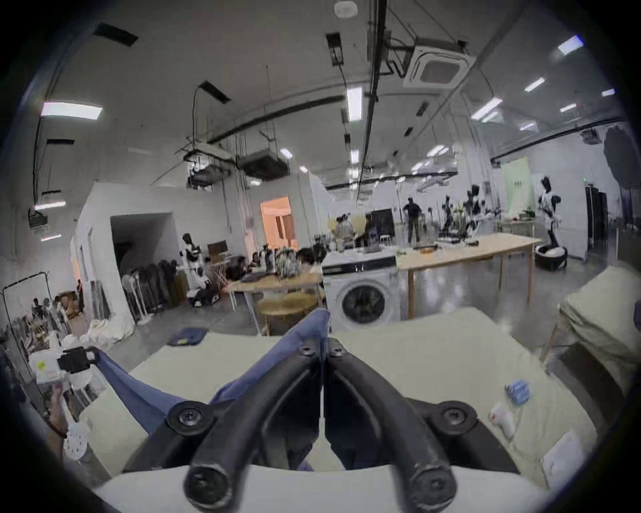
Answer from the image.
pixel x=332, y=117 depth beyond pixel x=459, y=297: 3.55 m
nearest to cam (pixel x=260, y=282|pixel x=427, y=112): pixel x=260, y=282
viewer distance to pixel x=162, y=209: 3.73 m
